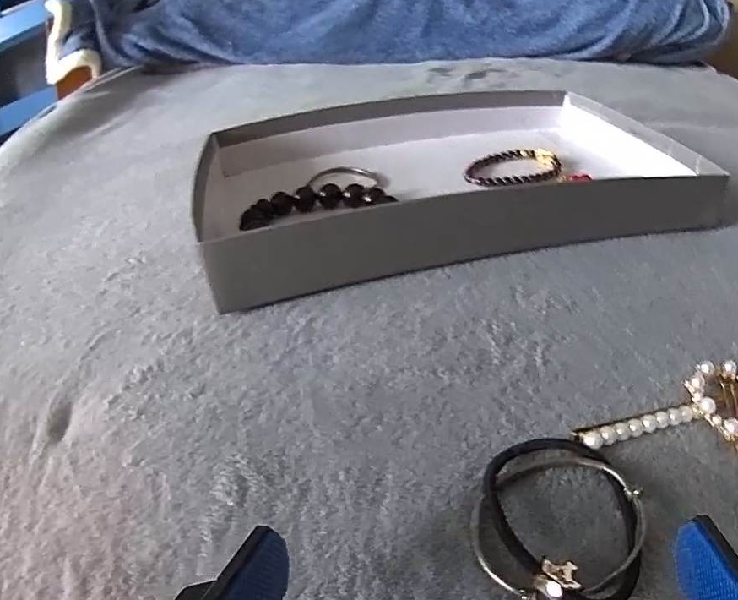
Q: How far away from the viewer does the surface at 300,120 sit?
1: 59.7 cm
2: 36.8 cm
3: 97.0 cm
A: 2: 36.8 cm
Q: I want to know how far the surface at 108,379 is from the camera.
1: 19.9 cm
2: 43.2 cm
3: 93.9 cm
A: 1: 19.9 cm
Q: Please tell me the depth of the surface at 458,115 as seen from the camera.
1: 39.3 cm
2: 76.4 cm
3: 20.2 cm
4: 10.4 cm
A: 1: 39.3 cm
